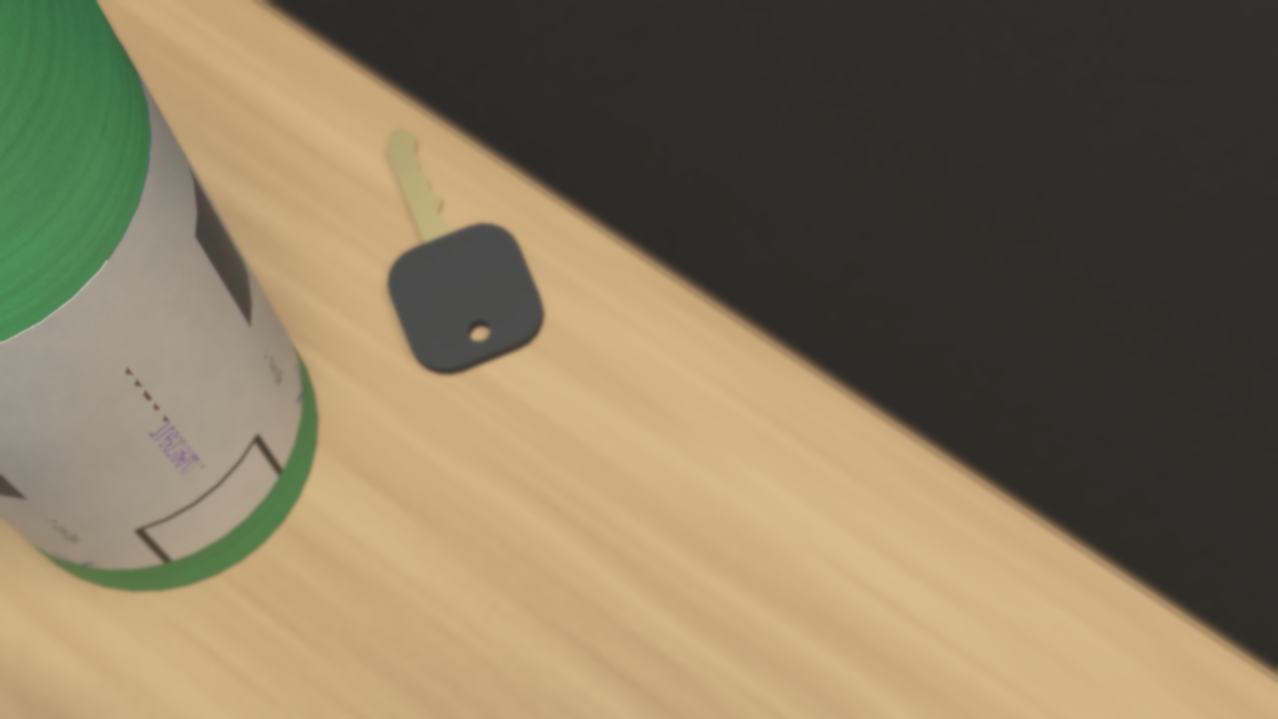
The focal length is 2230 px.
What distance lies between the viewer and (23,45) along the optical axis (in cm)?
26.9

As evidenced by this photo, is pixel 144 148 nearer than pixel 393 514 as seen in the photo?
Yes

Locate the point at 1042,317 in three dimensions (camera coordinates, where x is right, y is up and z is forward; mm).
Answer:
(143, 15, 790)

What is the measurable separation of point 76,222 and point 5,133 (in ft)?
0.059

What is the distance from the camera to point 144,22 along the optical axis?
1.437 ft

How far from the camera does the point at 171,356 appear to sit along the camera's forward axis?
0.325 meters

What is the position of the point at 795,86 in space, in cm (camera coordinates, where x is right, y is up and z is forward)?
(5.4, 9.4, 76.7)

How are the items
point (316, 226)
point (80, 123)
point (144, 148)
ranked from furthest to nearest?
point (316, 226) > point (144, 148) > point (80, 123)

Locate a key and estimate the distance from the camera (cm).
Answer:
(458,281), 40.9 cm

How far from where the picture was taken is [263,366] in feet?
1.190

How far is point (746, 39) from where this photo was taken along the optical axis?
76.2cm

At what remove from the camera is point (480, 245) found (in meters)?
0.411

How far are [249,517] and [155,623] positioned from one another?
0.028 metres

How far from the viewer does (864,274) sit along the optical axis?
2.849 feet

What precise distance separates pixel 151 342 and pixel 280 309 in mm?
96

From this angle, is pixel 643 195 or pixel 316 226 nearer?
pixel 316 226

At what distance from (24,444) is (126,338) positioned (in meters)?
0.026

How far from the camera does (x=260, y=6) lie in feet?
1.436
